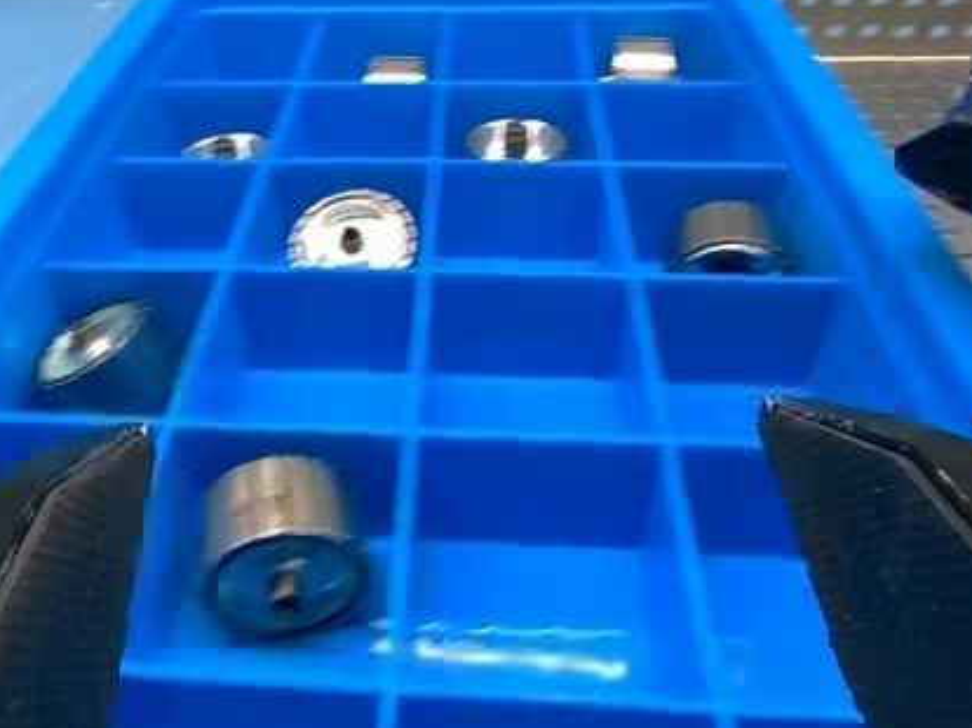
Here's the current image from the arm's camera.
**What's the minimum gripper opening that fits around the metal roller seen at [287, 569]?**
31 mm

